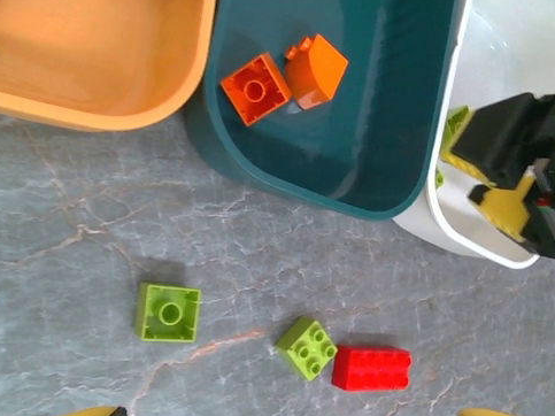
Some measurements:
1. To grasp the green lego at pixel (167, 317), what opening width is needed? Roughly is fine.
About 3 cm
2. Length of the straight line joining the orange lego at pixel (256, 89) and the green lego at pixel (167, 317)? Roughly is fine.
About 15 cm
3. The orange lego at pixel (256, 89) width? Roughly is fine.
About 3 cm
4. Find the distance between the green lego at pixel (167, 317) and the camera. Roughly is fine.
About 26 cm
